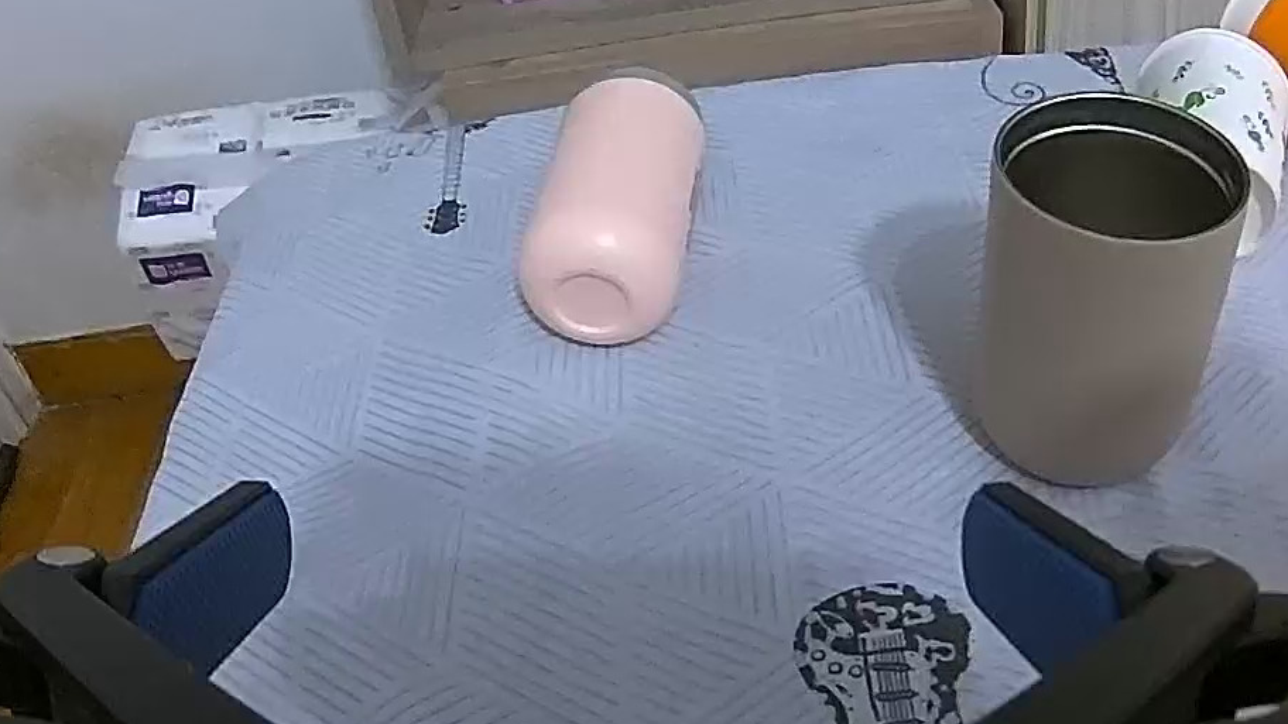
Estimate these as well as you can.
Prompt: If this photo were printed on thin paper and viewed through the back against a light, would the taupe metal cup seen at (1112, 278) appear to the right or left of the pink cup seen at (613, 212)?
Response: left

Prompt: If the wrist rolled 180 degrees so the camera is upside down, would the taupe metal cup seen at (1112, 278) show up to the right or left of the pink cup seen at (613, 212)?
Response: left

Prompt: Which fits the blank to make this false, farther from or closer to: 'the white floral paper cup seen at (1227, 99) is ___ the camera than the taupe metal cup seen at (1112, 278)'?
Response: closer to

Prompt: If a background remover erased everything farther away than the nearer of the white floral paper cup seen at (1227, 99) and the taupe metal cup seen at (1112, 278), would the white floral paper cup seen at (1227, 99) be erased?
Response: yes

